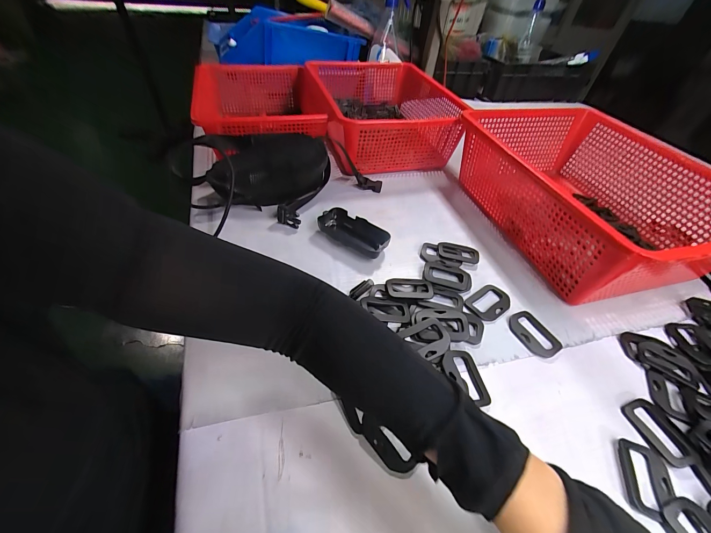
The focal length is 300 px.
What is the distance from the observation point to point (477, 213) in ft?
1.808

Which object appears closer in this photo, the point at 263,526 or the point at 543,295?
the point at 263,526

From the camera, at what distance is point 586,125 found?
623mm

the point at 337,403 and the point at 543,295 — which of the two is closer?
the point at 337,403

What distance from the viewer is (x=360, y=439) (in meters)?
0.279

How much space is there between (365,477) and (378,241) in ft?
0.939

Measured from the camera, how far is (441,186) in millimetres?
590

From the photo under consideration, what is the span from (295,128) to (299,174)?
0.105 meters

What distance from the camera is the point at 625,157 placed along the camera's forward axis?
58.8 cm

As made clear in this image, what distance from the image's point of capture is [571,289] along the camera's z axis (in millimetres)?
402

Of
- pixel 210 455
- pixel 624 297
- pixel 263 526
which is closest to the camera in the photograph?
pixel 263 526

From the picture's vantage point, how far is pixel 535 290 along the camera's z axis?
16.85 inches

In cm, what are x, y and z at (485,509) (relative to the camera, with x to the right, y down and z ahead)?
(7.5, 13.9, 17.4)

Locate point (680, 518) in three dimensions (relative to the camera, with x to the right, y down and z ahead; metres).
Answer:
(0.275, 0.214, 0.258)

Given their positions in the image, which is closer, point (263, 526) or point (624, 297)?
point (263, 526)

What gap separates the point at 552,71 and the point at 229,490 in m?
1.371

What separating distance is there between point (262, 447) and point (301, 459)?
0.118 ft

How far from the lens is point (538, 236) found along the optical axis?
1.437 feet

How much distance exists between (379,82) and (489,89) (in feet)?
1.433

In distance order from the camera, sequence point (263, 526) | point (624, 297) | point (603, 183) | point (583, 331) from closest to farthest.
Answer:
1. point (263, 526)
2. point (583, 331)
3. point (624, 297)
4. point (603, 183)

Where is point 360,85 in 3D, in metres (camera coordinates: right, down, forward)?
(0.013, -0.496, 0.835)

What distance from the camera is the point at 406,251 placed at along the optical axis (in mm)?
454

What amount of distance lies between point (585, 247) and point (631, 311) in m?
0.143
